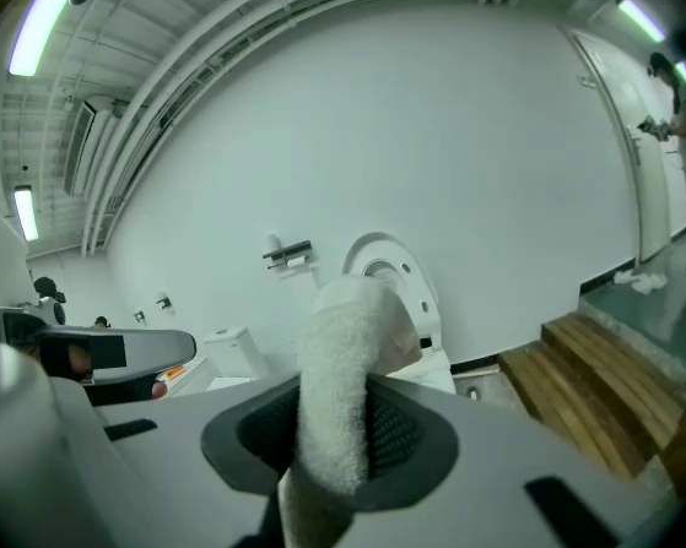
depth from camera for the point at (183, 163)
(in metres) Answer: From where the picture was taken, the point at (183, 163) is about 1.112 m away.
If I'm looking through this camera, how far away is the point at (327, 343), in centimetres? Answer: From where the picture was taken, the point at (327, 343) is about 9.0 cm away.
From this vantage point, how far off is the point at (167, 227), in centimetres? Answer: The depth of the point at (167, 227) is 128.4 cm.
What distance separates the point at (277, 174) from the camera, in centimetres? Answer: Looking through the camera, the point at (277, 174) is about 100.0 cm away.
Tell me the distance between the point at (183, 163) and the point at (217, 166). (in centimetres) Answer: The direct distance between the point at (183, 163) and the point at (217, 166) works out to 46.1 cm.
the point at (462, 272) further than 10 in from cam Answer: yes
